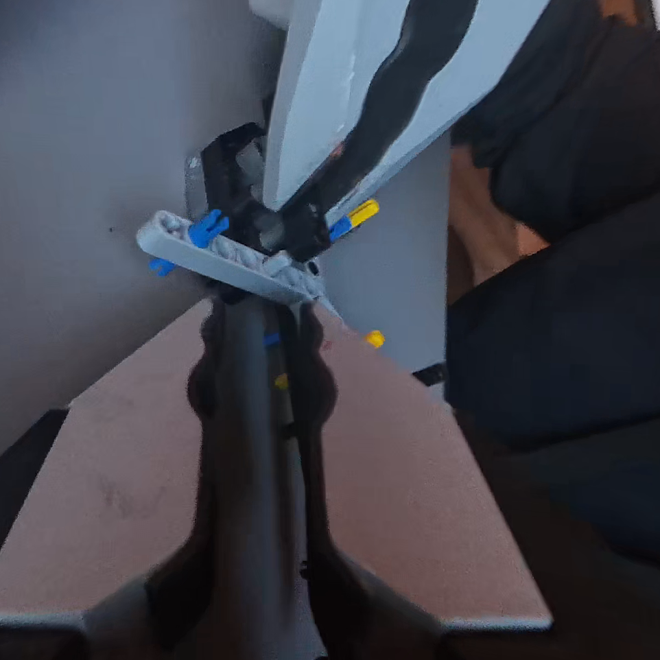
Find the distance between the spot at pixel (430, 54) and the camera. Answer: 14.4 cm
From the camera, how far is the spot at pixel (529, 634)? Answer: 6.4 cm
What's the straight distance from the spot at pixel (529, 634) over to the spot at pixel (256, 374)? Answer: 12.3 cm
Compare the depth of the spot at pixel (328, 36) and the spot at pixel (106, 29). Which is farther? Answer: the spot at pixel (106, 29)
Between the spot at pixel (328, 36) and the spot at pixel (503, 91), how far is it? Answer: 27.5 cm
